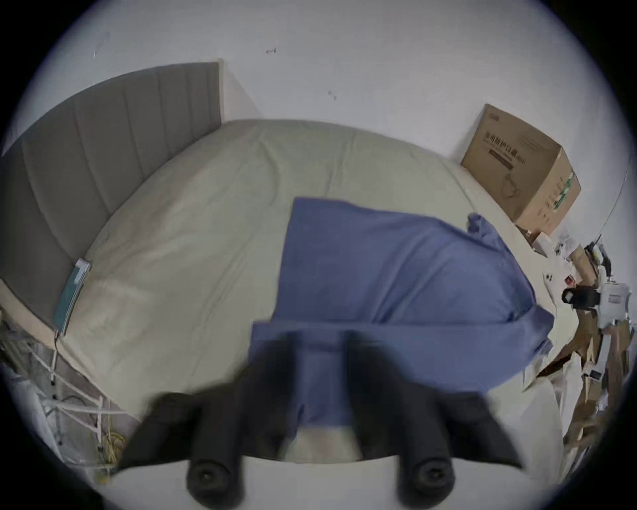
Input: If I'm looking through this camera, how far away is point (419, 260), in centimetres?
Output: Approx. 29.8 cm
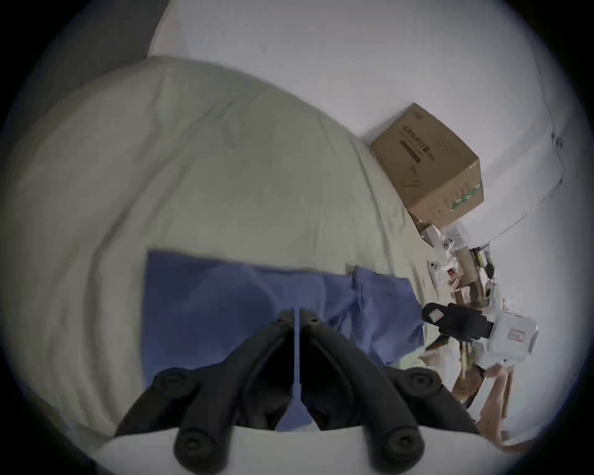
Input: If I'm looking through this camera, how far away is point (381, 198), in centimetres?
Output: Approx. 57.4 cm
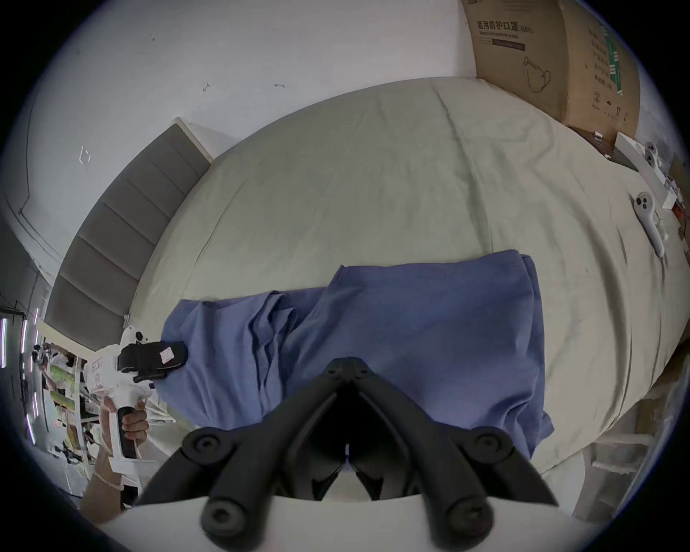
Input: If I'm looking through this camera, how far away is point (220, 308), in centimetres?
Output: Approx. 24.4 cm
